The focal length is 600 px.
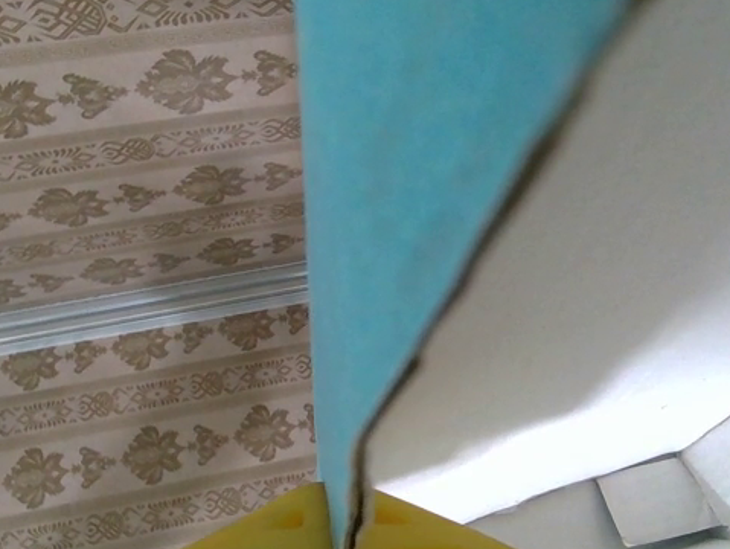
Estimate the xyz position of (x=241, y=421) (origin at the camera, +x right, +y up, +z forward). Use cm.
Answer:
(-15.1, -17.9, 71.3)

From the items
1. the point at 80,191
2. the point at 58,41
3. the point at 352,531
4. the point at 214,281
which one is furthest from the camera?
the point at 214,281

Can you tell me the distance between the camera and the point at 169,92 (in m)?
0.445

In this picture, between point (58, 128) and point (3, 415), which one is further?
point (3, 415)

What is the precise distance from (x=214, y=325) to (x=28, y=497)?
0.291 m

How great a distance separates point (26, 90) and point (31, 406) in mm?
437

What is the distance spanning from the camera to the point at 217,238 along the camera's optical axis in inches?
26.22

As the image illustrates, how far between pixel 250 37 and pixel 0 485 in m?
0.583

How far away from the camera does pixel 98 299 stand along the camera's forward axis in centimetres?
71.8

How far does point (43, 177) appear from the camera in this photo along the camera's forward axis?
49.8cm

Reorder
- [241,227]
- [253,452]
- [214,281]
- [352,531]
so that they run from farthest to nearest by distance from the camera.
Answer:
1. [214,281]
2. [253,452]
3. [241,227]
4. [352,531]

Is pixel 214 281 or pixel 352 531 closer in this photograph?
pixel 352 531

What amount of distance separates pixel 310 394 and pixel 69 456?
0.966 feet

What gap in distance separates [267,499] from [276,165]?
1.263 ft

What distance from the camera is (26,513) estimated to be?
2.113ft

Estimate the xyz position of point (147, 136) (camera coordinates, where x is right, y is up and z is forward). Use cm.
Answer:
(-18.0, 11.4, 48.3)

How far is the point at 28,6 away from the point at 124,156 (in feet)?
0.526

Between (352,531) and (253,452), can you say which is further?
(253,452)

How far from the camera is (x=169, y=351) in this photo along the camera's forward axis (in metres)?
0.736

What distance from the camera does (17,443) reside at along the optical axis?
2.206 ft

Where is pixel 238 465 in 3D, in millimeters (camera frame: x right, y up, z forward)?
(-150, -227, 692)

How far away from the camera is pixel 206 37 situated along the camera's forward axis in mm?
406

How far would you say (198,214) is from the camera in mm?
610
